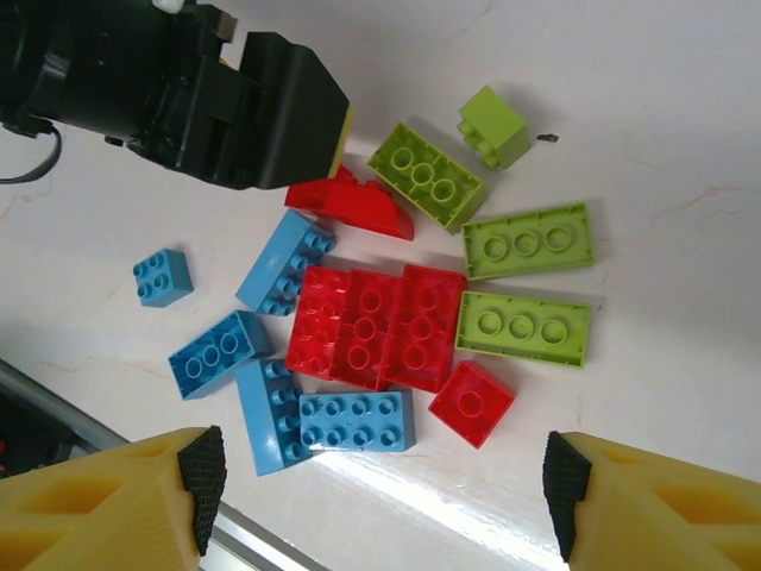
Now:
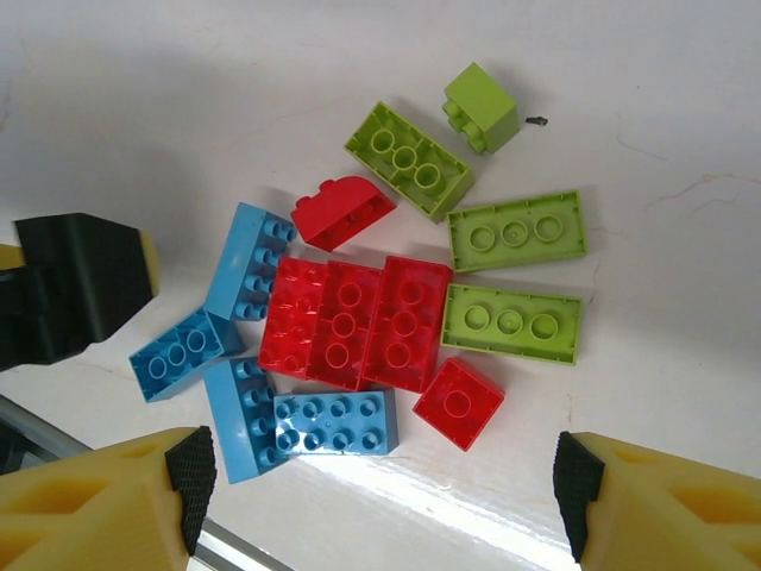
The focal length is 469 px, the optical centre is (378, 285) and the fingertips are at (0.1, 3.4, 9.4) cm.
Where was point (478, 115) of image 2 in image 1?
[490, 133]
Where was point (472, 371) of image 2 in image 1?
[485, 373]
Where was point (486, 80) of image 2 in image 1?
[498, 100]
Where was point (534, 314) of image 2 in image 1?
[544, 320]
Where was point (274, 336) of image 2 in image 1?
[300, 339]
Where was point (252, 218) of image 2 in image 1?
[296, 227]
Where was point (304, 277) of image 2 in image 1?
[329, 284]
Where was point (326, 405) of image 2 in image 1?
[347, 403]
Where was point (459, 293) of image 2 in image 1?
[473, 299]
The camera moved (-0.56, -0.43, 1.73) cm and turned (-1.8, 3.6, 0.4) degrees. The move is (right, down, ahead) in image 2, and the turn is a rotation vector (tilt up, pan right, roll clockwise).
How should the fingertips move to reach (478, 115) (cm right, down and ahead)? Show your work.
Match in image 1: (490, 133)
Lens distortion: small
Without the rotation = (490, 133) rotated by (1.8, -3.6, -0.4) degrees = (459, 118)
Disparity in x = 459 - 478 = -19 px
Pixels from centre = 459 - 378 = 81 px
Depth = (focal length · move right - pixels from centre · move ahead) / disparity = (469 · (-0.56) - 81 · 1.73) / (-19) = (-262.64 - 140.13) / (-19) = -402.77 / (-19) = 21.2 cm
Right of the camera = (x - centre x) · depth / focal length = (478 - 378) · 21.2 / 469 = 4.5 cm
Down from the camera = (y - centre y) · depth / focal length = (115 - 285) · 21.2 / 469 = -7.7 cm
From the fingertips = (right, down, depth) - fingertips = (4.5, -7.7, 21.2) - (0.1, 3.4, 9.4) = (4.4, -11.1, 11.8) cm
Is that point where the fingertips would close? no
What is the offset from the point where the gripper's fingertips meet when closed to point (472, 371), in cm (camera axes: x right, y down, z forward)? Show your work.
Match in image 1: (485, 373)
Lens distortion: small
Without the rotation = (485, 373) rotated by (1.8, -3.6, -0.4) degrees = (454, 356)
Disparity in x = 454 - 472 = -18 px
Pixels from centre = 454 - 378 = 76 px
Depth = (focal length · move right - pixels from centre · move ahead) / disparity = (469 · (-0.56) - 76 · 1.73) / (-18) = (-262.64 - 131.48) / (-18) = -394.12 / (-18) = 21.9 cm
Right of the camera = (x - centre x) · depth / focal length = (472 - 378) · 21.9 / 469 = 4.4 cm
Down from the camera = (y - centre y) · depth / focal length = (371 - 285) · 21.9 / 469 = 4.0 cm
From the fingertips = (right, down, depth) - fingertips = (4.4, 4.0, 21.9) - (0.1, 3.4, 9.4) = (4.3, 0.6, 12.5) cm
Is that point where the fingertips would close? no
